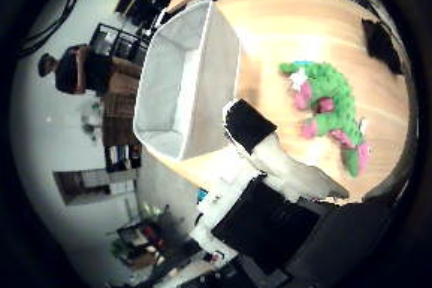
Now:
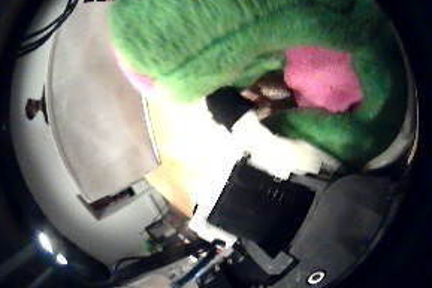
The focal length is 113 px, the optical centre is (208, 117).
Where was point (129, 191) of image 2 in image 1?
[105, 189]
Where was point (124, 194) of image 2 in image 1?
[100, 190]
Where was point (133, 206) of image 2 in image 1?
[105, 205]
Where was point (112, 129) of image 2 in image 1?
[222, 107]
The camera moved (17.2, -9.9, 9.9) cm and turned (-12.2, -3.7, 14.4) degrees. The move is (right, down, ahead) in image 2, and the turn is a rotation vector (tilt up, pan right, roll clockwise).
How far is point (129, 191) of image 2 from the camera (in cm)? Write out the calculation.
In image 1: (105, 189)
Lens distortion: too large to triangulate
Depth by eye ≈ 223.0 cm
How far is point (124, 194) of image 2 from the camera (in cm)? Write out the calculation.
In image 1: (100, 190)
Lens distortion: too large to triangulate
Depth by eye ≈ 212.3 cm
